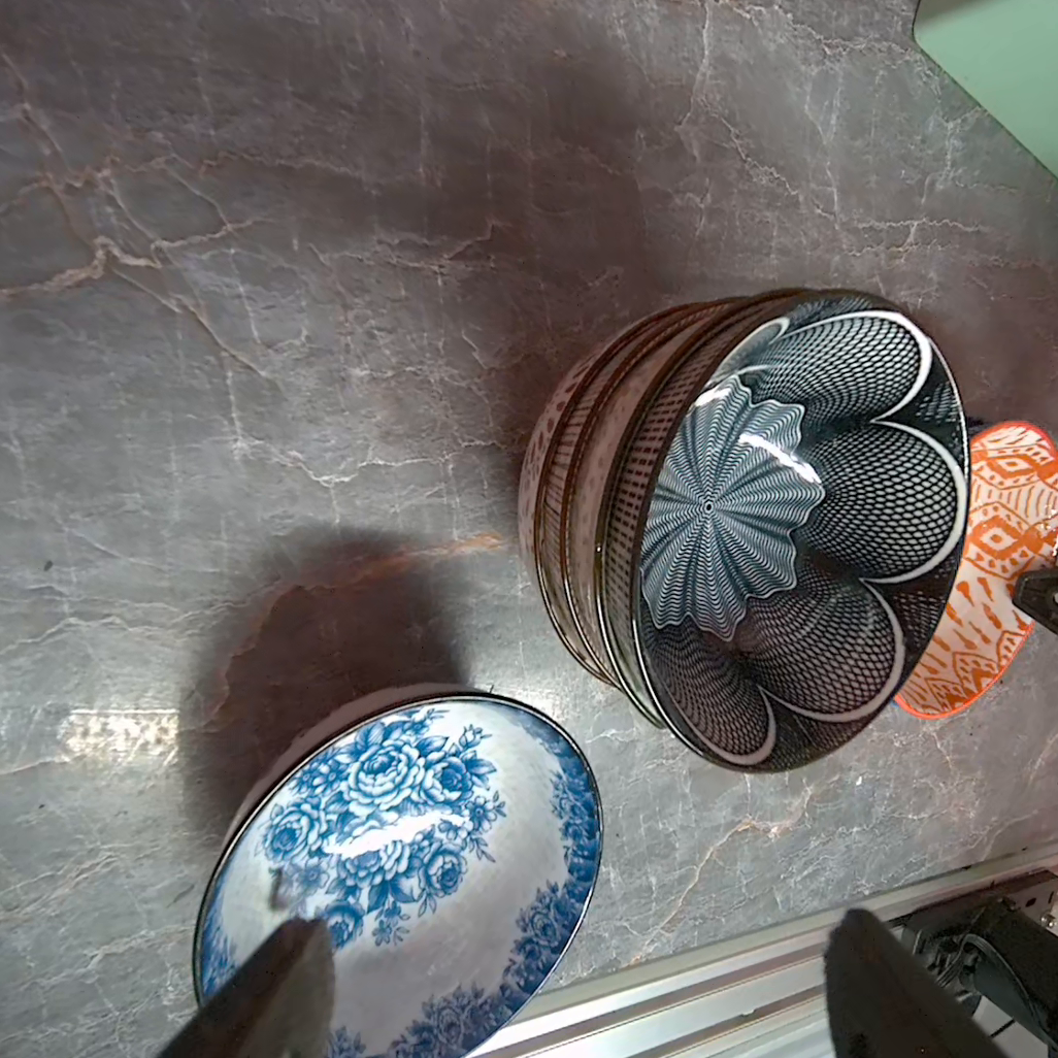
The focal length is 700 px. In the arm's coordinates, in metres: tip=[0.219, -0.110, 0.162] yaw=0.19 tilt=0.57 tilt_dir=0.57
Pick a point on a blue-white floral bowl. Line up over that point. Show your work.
Blue-white floral bowl: at (429, 835)
Spot straight below the gripper: (328, 610)
Gap right in the picture ~ 0.024 m
Gap up in the picture ~ -0.081 m
Picture right, in the arm's axes = (cos(yaw), sin(yaw)) = (cos(0.19), sin(0.19)) = (0.982, 0.189)
Picture up, in the arm's axes = (-sin(yaw), cos(yaw)) = (-0.189, 0.982)
Move = gap right * picture right + gap up * picture up = 0.024 * (0.982, 0.189) + (-0.081) * (-0.189, 0.982) = (0.039, -0.075) m
Goal = tip + move = (0.219, -0.110) + (0.039, -0.075) = (0.258, -0.185) m
Length of the move = sqrt(0.039**2 + (-0.075)**2) = 0.085 m
Lined up before moving (within 0.02 m)? 0.085 >= 0.02, so no
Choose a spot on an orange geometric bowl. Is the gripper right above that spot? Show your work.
Orange geometric bowl: at (1013, 453)
Spot straight below the gripper: (328, 610)
Gap right in the picture ~ 0.257 m
Gap up in the picture ~ 0.036 m
Picture right, in the arm's axes = (cos(yaw), sin(yaw)) = (cos(0.19), sin(0.19)) = (0.982, 0.189)
Picture up, in the arm's axes = (-sin(yaw), cos(yaw)) = (-0.189, 0.982)
Move = gap right * picture right + gap up * picture up = 0.257 * (0.982, 0.189) + 0.036 * (-0.189, 0.982) = (0.246, 0.084) m
Goal = tip + move = (0.219, -0.110) + (0.246, 0.084) = (0.465, -0.026) m
Length of the move = sqrt(0.246**2 + 0.084**2) = 0.260 m
Lined up (within 0.02 m)? 0.260 >= 0.02, so no
